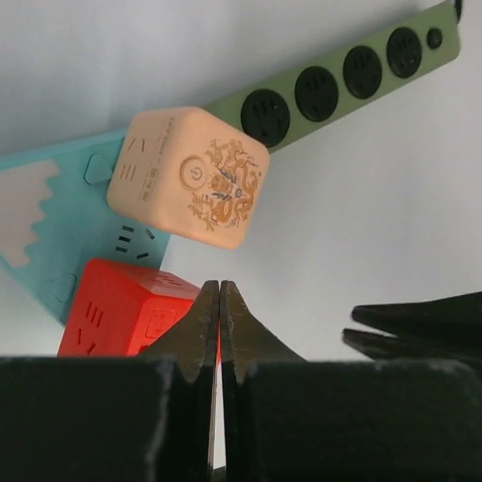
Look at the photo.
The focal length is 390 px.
Query: If this photo were mirrored horizontally, which would appear on the left, the peach cube socket or the green power strip?
Options: the peach cube socket | the green power strip
Result: the green power strip
Query: Assuming the lens faces south, is the green power strip west or east of the red socket cube @ (127, 305)?
Options: east | west
Result: west
Query: Leaving out the nearer of the green power strip and the peach cube socket to the camera, is the green power strip the one left?
Options: yes | no
Result: yes
